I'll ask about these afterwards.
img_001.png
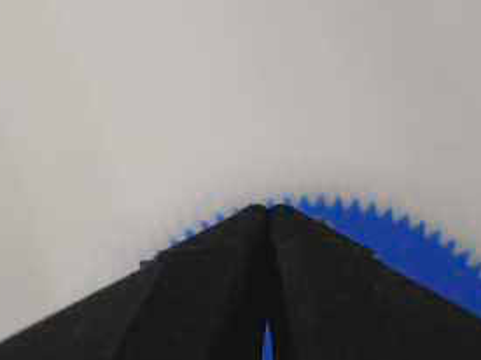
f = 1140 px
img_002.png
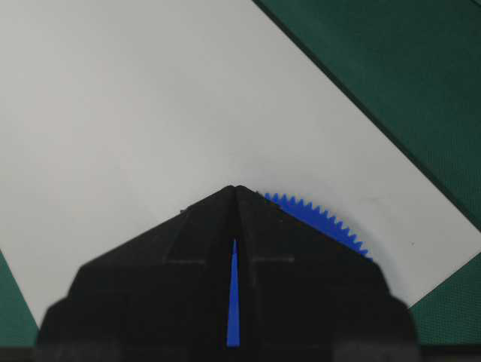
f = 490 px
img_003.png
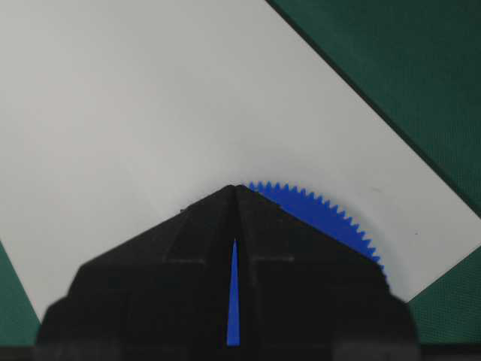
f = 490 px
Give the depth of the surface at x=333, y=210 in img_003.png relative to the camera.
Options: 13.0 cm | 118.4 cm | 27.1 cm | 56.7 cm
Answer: 27.1 cm
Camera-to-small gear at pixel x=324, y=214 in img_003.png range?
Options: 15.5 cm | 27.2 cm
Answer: 27.2 cm
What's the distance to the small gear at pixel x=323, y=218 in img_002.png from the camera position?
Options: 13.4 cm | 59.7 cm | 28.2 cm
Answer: 28.2 cm
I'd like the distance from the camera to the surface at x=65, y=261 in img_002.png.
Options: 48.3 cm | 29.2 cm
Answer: 29.2 cm
